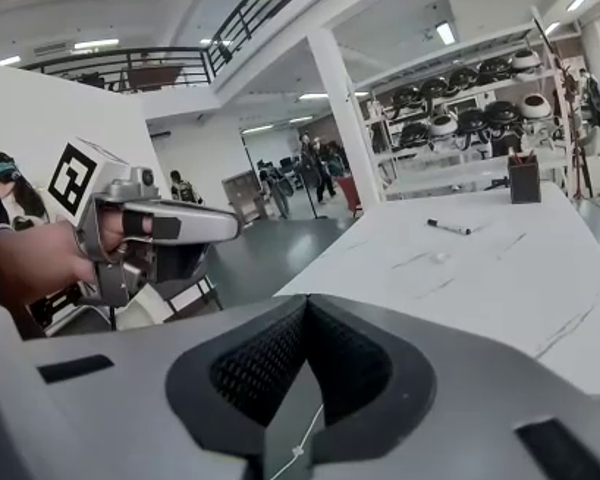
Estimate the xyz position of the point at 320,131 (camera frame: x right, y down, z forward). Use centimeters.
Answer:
(49.9, -269.2, 505.6)

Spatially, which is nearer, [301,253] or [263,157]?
[301,253]

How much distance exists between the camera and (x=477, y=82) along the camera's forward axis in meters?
1.295

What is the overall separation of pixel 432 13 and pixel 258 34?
2655mm

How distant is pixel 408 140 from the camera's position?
2.028m

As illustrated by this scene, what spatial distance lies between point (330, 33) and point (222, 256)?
349.7 centimetres

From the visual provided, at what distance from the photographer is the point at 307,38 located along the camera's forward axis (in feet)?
6.310

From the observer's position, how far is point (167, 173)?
13.486 feet

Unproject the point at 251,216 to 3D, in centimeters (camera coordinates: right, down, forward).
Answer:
(-118.4, -55.1, 535.9)

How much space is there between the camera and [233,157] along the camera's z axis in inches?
194.59

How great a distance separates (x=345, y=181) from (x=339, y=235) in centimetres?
80.3

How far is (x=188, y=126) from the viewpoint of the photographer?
4231 millimetres

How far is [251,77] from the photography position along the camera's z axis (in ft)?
8.849

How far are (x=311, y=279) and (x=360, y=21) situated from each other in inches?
138.65

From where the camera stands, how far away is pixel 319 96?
425.7 centimetres

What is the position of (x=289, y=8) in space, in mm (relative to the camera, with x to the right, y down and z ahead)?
(-168, -2591, 1673)

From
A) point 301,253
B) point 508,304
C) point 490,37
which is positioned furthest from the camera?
point 301,253

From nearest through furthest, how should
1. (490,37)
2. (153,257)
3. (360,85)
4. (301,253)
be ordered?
(153,257) → (490,37) → (360,85) → (301,253)

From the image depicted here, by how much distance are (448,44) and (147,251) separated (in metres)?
4.858

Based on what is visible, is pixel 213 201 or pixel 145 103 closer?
pixel 145 103

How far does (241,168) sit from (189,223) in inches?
210.07

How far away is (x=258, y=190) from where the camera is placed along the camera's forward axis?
17.702 ft

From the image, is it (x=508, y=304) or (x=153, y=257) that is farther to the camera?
(x=508, y=304)
